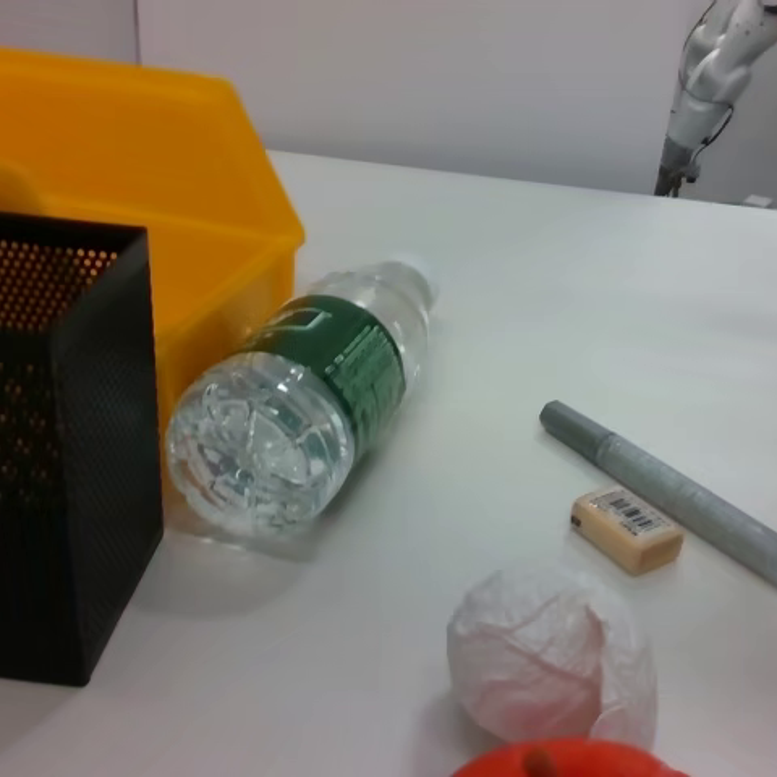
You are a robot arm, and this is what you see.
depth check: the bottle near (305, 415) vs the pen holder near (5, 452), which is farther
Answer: the bottle
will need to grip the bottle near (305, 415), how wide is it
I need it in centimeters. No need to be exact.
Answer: 6 centimeters or so.
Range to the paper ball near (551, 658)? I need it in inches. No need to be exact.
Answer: It's roughly 10 inches from the lens.
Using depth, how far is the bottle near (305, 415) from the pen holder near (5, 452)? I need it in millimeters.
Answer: Just about 99 millimeters.
